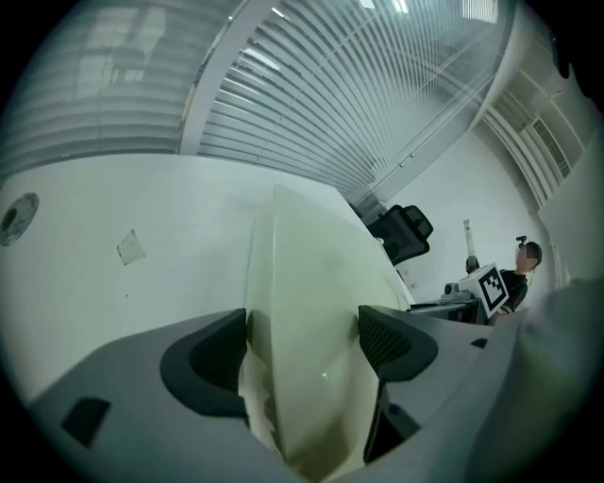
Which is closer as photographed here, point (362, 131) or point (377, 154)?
point (362, 131)

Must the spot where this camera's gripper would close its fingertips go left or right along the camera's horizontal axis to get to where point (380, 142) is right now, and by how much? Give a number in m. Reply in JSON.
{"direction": "right", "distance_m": 0.342}

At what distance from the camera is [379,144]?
532mm

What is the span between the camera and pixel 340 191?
2.540 feet

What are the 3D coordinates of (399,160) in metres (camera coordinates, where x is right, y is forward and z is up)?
(0.648, 0.773, 0.538)

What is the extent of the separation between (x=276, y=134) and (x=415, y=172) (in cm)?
164.0

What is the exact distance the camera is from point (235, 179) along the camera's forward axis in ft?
0.690

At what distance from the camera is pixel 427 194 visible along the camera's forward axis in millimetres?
1416

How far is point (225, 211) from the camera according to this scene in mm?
167

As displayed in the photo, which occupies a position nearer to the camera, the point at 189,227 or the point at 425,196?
the point at 189,227

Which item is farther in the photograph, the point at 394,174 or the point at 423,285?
the point at 423,285

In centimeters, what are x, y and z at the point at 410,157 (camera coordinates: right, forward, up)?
(71.5, 73.6, 56.1)

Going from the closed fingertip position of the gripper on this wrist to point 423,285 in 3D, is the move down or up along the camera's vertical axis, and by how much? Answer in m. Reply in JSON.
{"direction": "down", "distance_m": 0.602}

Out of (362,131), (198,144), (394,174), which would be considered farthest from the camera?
(394,174)

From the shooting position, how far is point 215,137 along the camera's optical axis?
22.3 centimetres

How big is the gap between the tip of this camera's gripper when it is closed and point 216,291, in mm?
87

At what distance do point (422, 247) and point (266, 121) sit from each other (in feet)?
4.348

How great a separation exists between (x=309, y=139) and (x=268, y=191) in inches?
9.41

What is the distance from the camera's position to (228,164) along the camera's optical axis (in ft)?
0.718

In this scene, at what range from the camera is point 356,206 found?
1084 mm

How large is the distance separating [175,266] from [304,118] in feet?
1.284

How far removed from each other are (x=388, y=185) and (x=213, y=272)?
1387mm

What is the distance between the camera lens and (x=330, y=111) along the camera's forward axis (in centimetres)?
29.5

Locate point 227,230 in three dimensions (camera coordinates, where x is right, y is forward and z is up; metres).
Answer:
(-0.088, 0.156, 0.012)

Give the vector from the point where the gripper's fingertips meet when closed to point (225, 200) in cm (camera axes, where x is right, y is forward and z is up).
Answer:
(-11.4, 6.6, 10.8)

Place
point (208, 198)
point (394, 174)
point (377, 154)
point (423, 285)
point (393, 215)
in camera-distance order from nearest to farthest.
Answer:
point (208, 198), point (377, 154), point (394, 174), point (393, 215), point (423, 285)

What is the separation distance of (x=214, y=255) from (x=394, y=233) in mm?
1306
